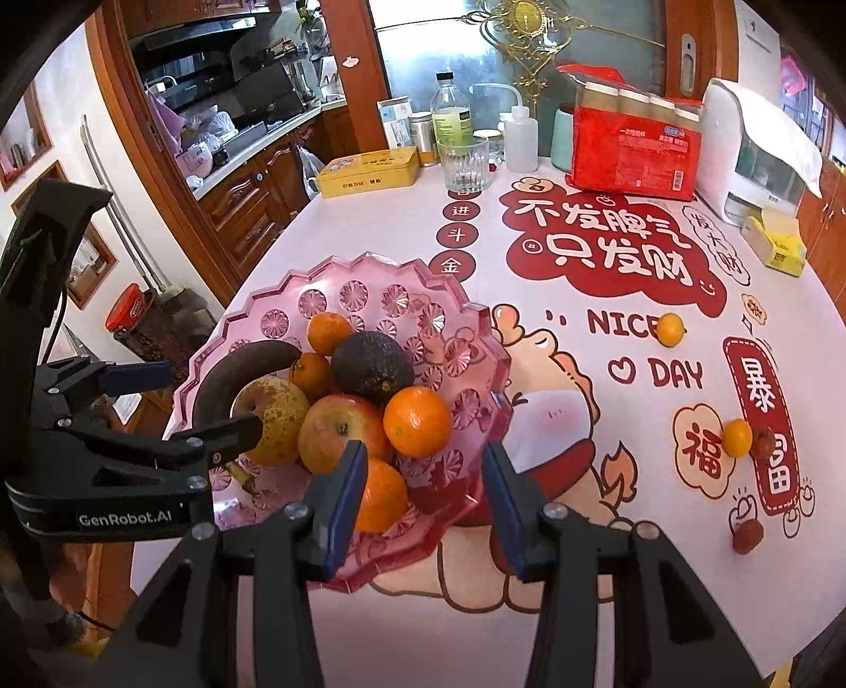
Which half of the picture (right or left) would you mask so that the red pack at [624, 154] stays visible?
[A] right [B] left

B

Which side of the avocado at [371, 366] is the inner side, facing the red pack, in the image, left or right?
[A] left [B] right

B

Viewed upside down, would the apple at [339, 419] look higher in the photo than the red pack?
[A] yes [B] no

A

